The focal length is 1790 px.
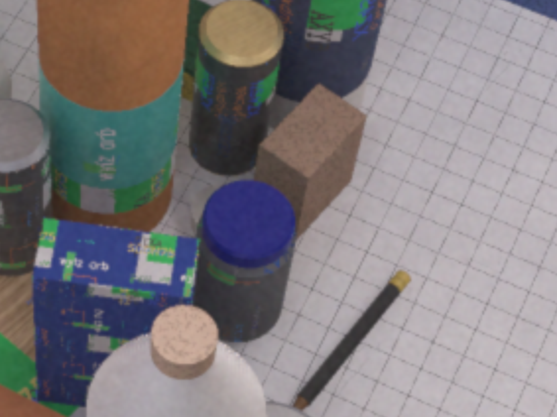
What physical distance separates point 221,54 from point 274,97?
11.3cm

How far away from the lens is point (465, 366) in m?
1.164

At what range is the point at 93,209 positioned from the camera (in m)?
1.149

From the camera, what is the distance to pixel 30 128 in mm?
1067

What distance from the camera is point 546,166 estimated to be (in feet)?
4.111

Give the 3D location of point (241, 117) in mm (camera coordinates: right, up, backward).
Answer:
(-24, 59, -1160)

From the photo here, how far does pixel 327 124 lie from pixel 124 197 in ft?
0.455

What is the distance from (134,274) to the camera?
993 mm

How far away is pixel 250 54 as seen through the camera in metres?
1.113

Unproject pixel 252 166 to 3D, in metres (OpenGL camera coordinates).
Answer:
(-0.017, 0.029, -1.220)

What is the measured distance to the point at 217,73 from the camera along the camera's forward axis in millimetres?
1125

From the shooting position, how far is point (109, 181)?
1.120 metres
